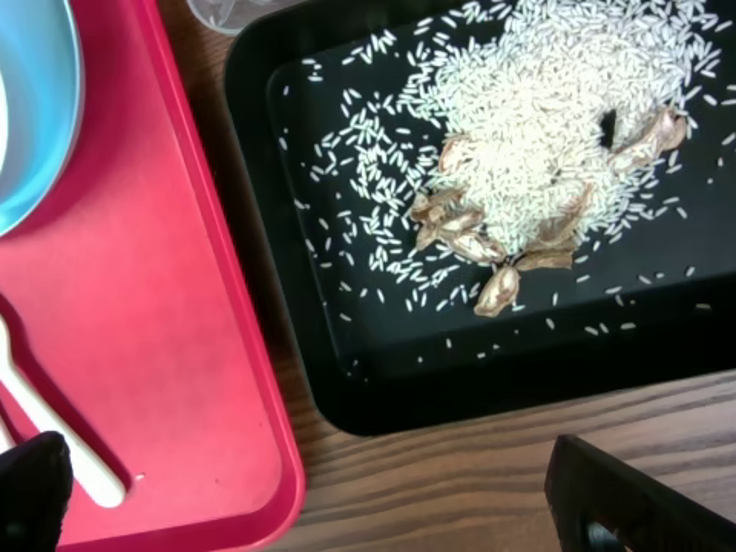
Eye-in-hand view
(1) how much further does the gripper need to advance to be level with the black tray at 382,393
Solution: Estimated 5.4 in.
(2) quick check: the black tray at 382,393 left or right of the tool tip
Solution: Right!
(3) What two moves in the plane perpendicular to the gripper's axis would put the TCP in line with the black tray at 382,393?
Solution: It's 1.5 in to the right and 3.6 in down in the gripper's frame.
